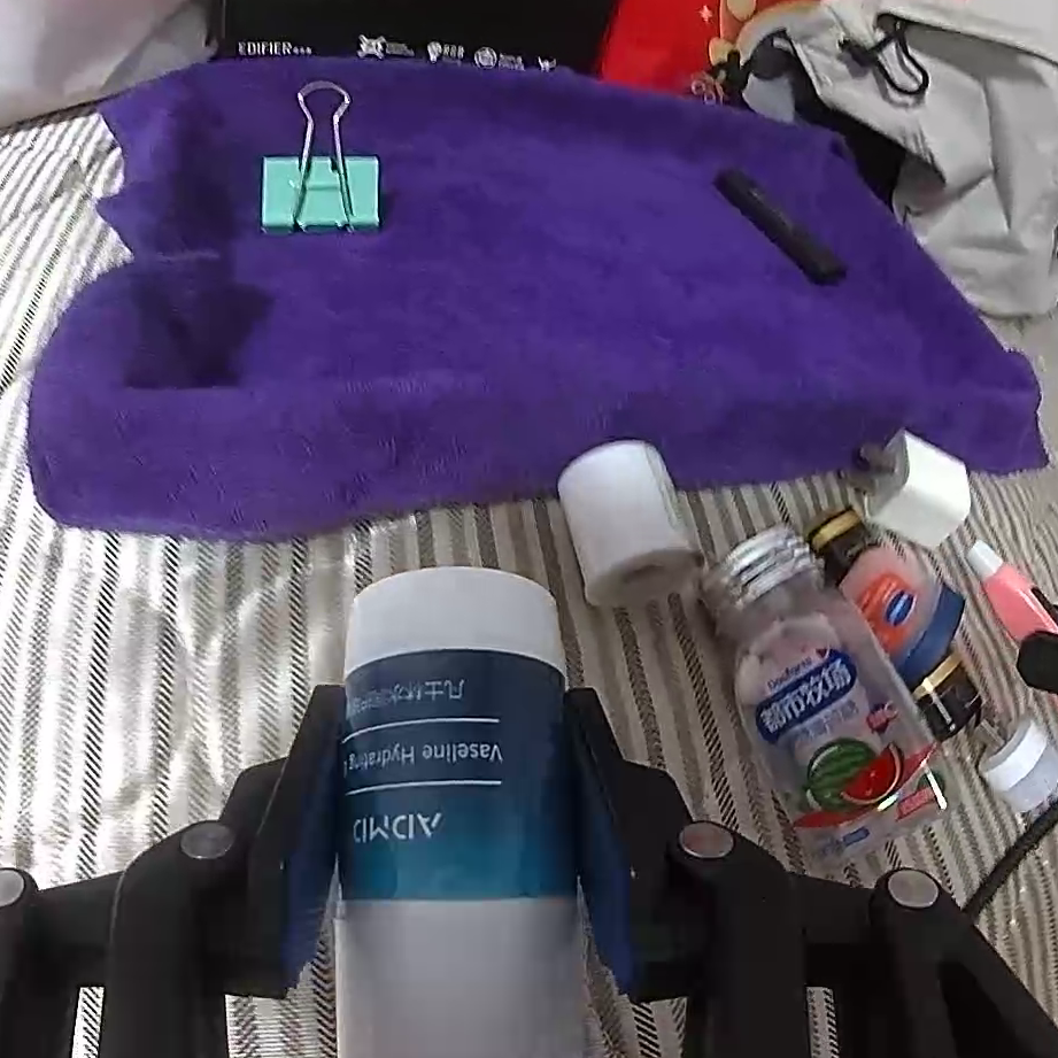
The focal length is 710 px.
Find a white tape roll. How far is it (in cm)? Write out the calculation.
Location: (626, 522)
Endpoints: (605, 444), (649, 599)
Size in pixels = √((649 − 605)² + (599 − 444)²) = 161 px
Physical size ≈ 3.9 cm
Distance from the camera = focal length × physical size ÷ size in pixels = 710 × 3.9 ÷ 161 = 17.2 cm
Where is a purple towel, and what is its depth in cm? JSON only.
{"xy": [522, 306], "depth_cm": 22.4}
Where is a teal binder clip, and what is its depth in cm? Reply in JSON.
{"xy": [323, 191], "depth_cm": 22.5}
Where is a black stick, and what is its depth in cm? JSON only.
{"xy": [779, 225], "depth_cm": 28.2}
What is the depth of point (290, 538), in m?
0.168
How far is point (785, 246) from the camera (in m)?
0.281
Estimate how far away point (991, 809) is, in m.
0.153
